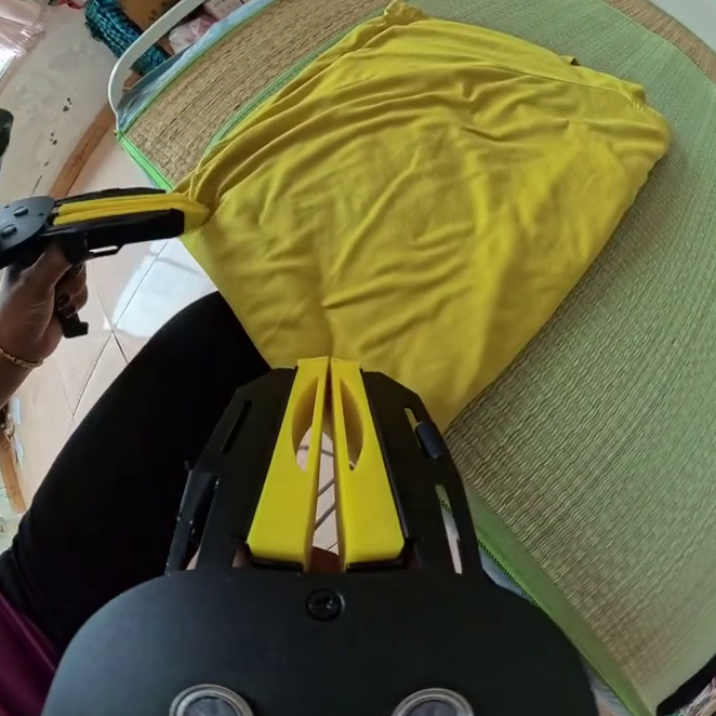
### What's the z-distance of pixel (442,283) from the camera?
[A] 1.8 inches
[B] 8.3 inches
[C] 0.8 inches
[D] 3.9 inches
[B]

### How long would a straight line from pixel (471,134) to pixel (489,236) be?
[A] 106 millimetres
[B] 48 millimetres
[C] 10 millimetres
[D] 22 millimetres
[A]

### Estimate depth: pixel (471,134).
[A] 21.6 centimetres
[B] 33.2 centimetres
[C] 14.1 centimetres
[A]

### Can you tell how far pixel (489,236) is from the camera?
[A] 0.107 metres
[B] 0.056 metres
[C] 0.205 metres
[C]

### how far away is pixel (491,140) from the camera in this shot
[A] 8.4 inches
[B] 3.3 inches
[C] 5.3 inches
[A]

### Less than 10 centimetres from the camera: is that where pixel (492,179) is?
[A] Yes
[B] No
[B]

